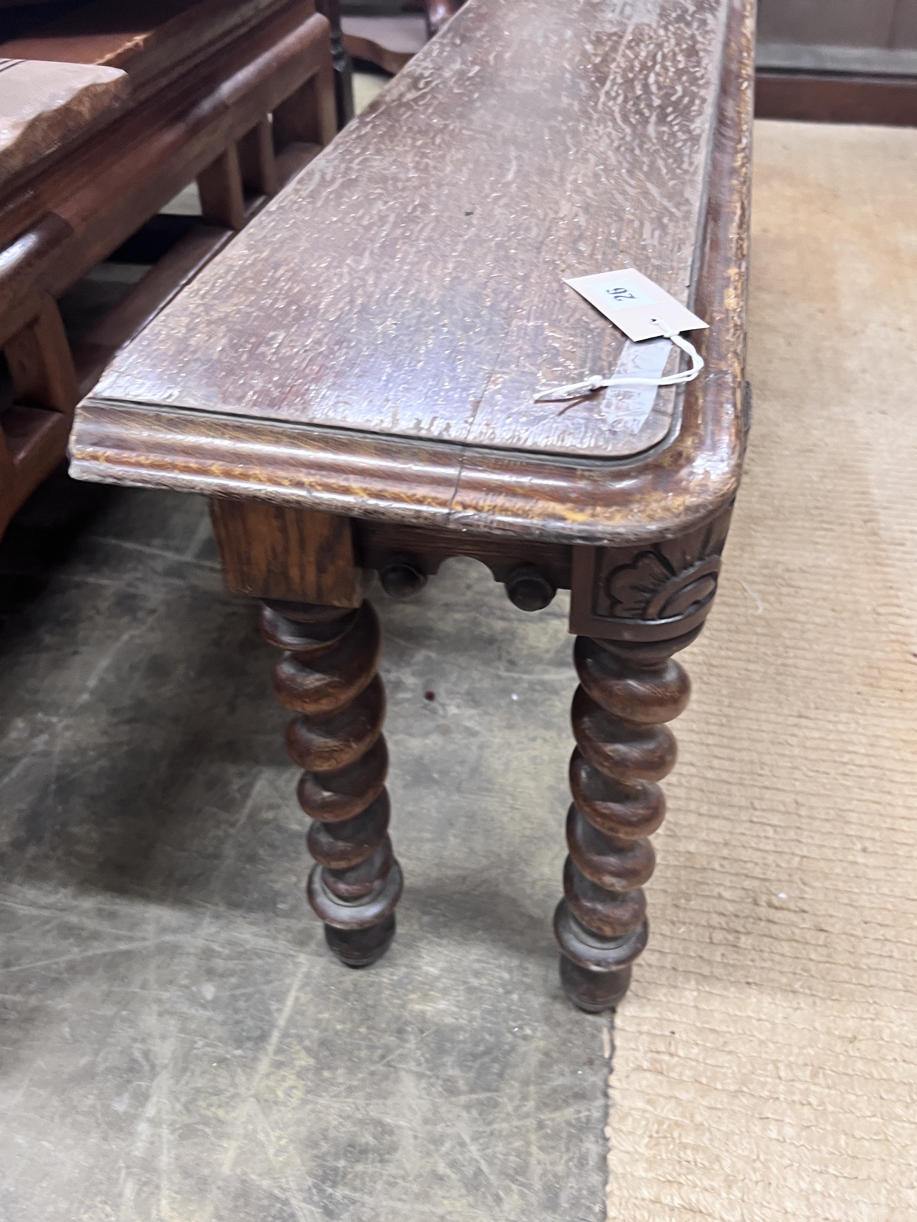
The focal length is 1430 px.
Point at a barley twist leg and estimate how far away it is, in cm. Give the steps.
Location: (613, 810)
Edges: (591, 1008), (635, 645)
Size in pixels = sqrt((635 - 591)^2 + (1008 - 645)^2) = 366 px
Physical size ≈ 22.2 cm
Depth = focal length * physical size / size in pixels = 1430 * 22.2 / 366 = 86.7 cm
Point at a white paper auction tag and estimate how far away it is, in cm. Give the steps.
Location: (635, 303)
Edges: (566, 280), (705, 325)
Size in pixels = sqrt((705 - 566)^2 + (325 - 280)^2) = 146 px
Physical size ≈ 8.1 cm
Depth = focal length * physical size / size in pixels = 1430 * 8.1 / 146 = 79.3 cm
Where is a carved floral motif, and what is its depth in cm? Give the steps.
Location: (668, 576)
Edges: (603, 612), (725, 539)
Size in pixels = sqrt((725 - 603)^2 + (612 - 539)^2) = 142 px
Physical size ≈ 7.4 cm
Depth = focal length * physical size / size in pixels = 1430 * 7.4 / 142 = 74.5 cm
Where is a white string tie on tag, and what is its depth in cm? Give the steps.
Location: (632, 381)
Edges: (534, 401), (699, 353)
Size in pixels = sqrt((699 - 534)^2 + (401 - 353)^2) = 172 px
Physical size ≈ 8.8 cm
Depth = focal length * physical size / size in pixels = 1430 * 8.8 / 172 = 73.2 cm
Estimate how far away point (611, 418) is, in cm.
71.8
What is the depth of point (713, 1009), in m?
1.000
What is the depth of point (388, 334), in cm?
78.2
